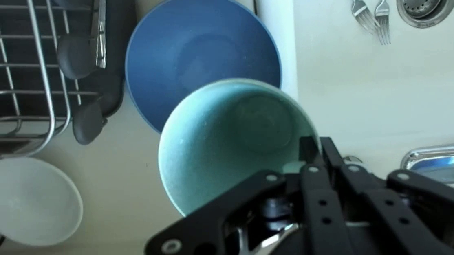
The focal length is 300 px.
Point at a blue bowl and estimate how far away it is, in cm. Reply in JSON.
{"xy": [201, 42], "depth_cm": 37.6}
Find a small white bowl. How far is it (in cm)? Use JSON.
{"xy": [40, 198], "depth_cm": 42.5}
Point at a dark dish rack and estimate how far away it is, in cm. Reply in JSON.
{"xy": [24, 97], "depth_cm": 34.4}
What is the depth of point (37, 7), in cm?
31.0
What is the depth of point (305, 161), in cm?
14.4
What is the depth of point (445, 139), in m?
0.42
